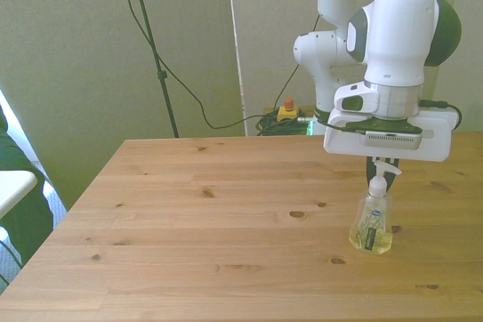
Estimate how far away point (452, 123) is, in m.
0.54
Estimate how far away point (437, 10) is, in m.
0.55
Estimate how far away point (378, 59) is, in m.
0.49
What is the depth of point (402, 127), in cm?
54.6
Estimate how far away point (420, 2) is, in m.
0.45
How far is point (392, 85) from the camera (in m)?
0.50
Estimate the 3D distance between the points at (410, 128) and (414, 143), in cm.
2.5
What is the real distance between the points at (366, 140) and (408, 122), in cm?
6.9
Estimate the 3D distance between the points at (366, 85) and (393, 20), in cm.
9.8
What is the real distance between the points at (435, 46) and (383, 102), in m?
0.14
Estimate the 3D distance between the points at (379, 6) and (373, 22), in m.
0.02
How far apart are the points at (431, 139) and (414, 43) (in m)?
0.15
